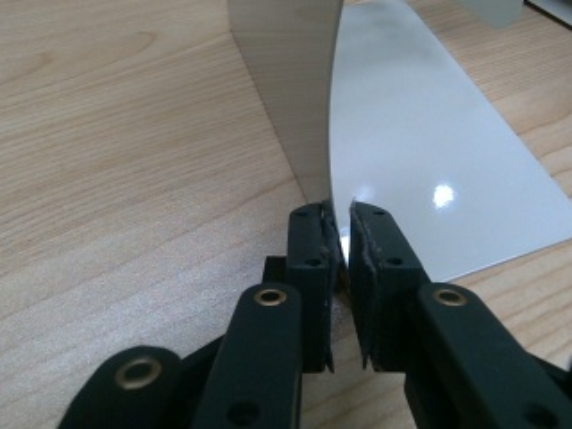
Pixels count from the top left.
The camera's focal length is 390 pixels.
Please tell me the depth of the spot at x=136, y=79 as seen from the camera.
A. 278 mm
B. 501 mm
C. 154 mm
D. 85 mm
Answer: C.
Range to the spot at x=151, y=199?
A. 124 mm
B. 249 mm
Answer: A.
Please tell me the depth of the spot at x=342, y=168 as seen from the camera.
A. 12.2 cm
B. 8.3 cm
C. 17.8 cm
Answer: A.
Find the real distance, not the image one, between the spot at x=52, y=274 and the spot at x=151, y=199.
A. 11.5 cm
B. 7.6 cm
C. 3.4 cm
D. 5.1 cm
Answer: C.
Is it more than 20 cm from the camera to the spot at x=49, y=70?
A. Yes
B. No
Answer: B.
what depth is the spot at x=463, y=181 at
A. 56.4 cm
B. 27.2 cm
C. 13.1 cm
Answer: C.
